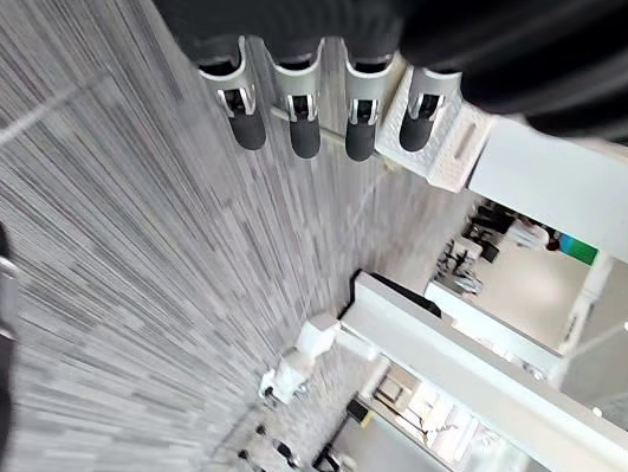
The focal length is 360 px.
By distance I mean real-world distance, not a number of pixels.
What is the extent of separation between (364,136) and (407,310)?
7.316 ft

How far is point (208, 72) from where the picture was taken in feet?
0.455

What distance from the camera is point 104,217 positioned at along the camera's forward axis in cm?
79.5

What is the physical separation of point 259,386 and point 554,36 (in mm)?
2171

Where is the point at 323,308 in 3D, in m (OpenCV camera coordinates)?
(0.061, 0.470, 2.301)

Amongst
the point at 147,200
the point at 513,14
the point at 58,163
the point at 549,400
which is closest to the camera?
the point at 513,14

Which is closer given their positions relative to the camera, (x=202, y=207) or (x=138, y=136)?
(x=138, y=136)

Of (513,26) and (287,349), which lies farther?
(287,349)

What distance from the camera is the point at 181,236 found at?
0.990 metres

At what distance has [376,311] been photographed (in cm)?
240.2

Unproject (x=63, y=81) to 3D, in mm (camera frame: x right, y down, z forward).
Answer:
(-411, -253, 615)

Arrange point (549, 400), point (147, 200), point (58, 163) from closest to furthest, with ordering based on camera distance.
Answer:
point (58, 163) → point (147, 200) → point (549, 400)

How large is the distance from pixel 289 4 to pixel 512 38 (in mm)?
43

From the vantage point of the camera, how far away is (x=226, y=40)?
0.343ft

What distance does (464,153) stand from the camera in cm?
69.7

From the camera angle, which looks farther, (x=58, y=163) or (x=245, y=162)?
(x=245, y=162)

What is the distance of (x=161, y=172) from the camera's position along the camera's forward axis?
855mm

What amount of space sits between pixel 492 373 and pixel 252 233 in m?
1.739

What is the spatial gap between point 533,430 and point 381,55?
2.604 m

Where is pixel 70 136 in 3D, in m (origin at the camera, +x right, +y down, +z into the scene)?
(-0.433, -0.176, 0.664)

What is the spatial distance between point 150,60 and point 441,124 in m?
0.575

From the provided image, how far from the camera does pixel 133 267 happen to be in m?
0.917

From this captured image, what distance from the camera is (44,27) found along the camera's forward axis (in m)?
0.562
